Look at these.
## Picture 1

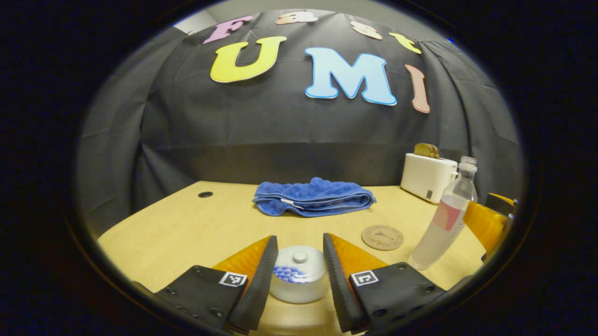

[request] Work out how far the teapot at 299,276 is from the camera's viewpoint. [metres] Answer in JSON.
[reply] {"value_m": 0.098}
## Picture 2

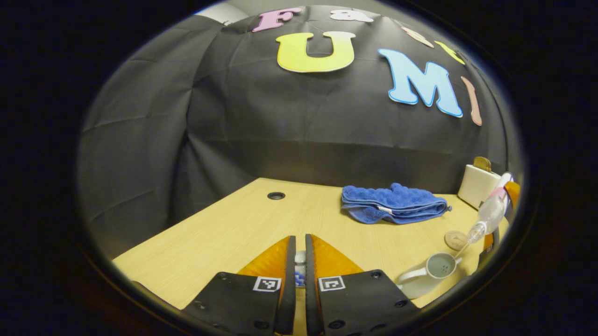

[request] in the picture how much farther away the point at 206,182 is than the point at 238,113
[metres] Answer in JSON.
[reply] {"value_m": 0.121}
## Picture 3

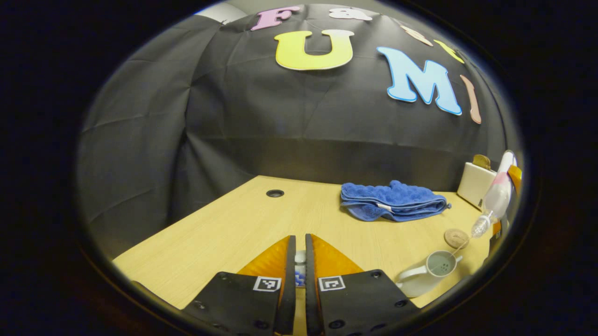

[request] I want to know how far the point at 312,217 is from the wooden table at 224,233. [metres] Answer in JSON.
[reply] {"value_m": 0.214}
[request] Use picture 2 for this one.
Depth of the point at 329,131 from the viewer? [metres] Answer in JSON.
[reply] {"value_m": 0.487}
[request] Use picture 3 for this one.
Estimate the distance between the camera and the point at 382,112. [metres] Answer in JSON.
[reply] {"value_m": 0.420}
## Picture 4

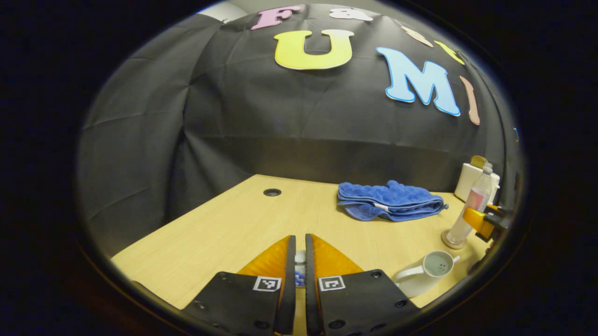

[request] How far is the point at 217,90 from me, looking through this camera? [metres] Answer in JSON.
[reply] {"value_m": 0.483}
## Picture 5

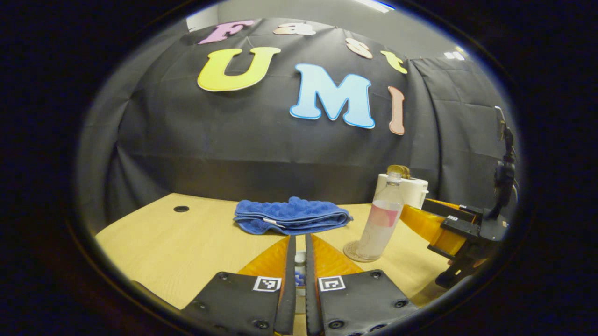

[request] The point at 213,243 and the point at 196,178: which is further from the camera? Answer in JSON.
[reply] {"value": "point at 196,178"}
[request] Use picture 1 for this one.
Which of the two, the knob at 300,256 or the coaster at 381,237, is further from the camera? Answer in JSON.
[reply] {"value": "coaster"}
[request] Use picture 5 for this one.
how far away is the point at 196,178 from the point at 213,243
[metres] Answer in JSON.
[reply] {"value_m": 0.341}
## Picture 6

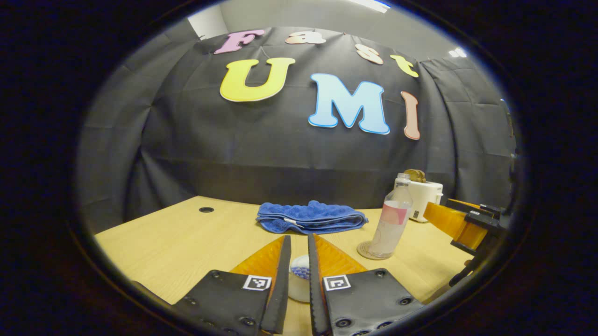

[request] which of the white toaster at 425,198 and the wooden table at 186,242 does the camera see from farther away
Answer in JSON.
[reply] {"value": "white toaster"}
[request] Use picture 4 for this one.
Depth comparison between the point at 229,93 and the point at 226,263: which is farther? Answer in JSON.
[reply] {"value": "point at 229,93"}
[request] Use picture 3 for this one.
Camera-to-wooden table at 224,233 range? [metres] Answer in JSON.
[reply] {"value_m": 0.261}
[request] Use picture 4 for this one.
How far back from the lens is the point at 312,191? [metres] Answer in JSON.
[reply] {"value_m": 0.502}
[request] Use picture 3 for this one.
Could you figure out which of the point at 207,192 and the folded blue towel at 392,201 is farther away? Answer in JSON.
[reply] {"value": "point at 207,192"}
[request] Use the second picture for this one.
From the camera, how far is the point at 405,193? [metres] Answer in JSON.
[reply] {"value_m": 0.383}
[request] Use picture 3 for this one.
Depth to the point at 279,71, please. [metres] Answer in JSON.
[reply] {"value_m": 0.444}
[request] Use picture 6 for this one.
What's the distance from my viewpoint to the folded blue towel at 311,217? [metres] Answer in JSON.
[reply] {"value_m": 0.448}
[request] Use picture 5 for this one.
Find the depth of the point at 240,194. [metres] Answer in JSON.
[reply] {"value_m": 0.530}
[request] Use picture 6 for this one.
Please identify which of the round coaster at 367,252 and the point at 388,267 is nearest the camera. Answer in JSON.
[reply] {"value": "point at 388,267"}
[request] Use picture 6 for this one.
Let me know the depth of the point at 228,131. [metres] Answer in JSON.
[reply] {"value_m": 0.554}
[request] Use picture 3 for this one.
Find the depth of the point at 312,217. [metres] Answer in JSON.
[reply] {"value_m": 0.353}
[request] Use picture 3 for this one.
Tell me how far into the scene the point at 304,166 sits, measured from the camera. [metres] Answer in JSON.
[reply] {"value_m": 0.550}
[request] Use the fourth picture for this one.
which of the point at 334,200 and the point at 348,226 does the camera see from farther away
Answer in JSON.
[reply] {"value": "point at 334,200"}
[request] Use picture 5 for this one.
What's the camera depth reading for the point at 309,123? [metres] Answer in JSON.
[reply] {"value_m": 0.543}
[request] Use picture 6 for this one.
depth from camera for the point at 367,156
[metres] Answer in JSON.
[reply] {"value_m": 0.583}
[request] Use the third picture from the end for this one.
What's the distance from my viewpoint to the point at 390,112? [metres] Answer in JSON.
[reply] {"value_m": 0.412}
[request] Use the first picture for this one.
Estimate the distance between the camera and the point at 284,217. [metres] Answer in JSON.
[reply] {"value_m": 0.363}
